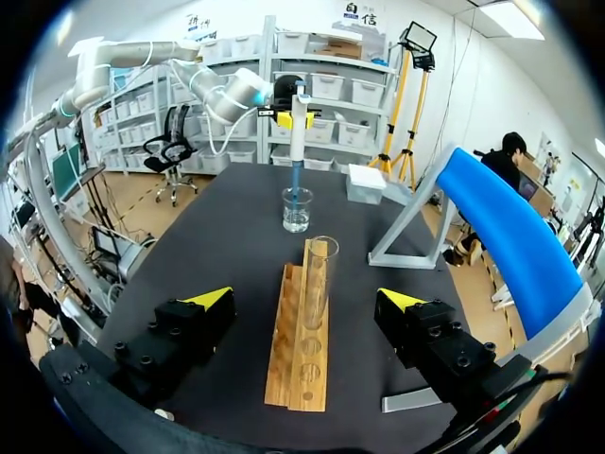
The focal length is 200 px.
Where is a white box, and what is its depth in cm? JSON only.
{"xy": [364, 184], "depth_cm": 53.7}
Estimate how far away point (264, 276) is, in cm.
34.6
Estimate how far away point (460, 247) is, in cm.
147.7
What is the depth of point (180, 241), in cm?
38.5
